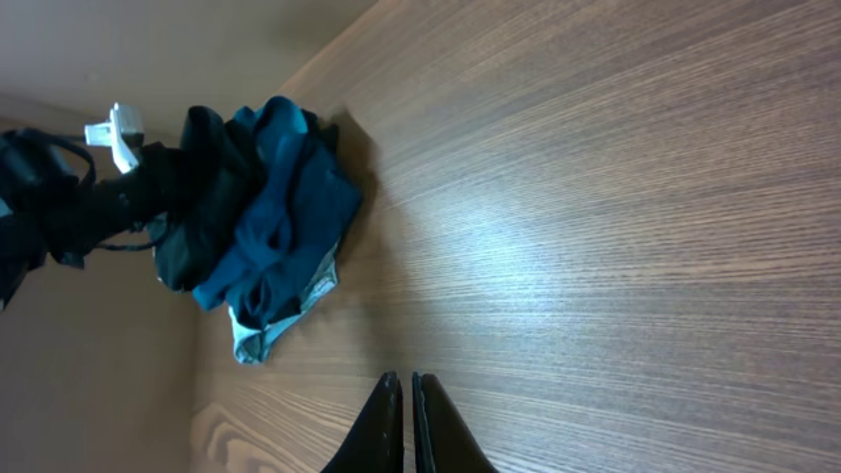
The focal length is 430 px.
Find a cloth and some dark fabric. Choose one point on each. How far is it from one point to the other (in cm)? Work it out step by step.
Cloth: at (252, 340), depth ≈ 61.6 cm
Dark fabric: at (214, 139), depth ≈ 47.4 cm
Offset in the image plane ≈ 26.0 cm
Depth offset = 61.6 − 47.4 = 14.2 cm
Distance = √(offset in the image plane² + depth offset²) = √(26.0² + 14.2²) = 29.6 cm
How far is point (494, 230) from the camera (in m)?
0.37
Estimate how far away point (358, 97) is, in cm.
54.8
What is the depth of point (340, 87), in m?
0.58
